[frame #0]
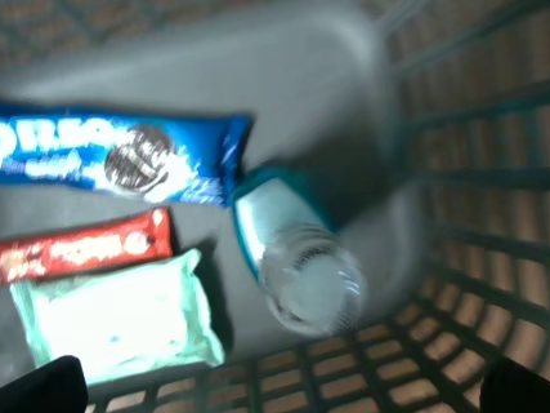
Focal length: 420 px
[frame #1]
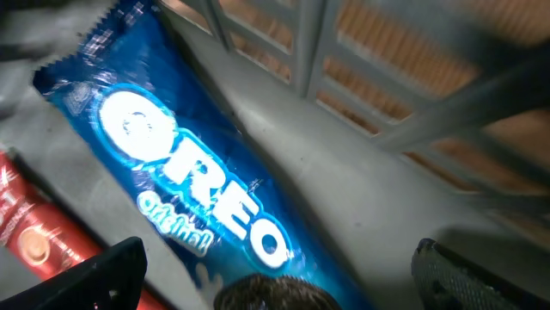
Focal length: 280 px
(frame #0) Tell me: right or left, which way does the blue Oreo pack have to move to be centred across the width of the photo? Right
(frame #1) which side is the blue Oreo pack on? Left
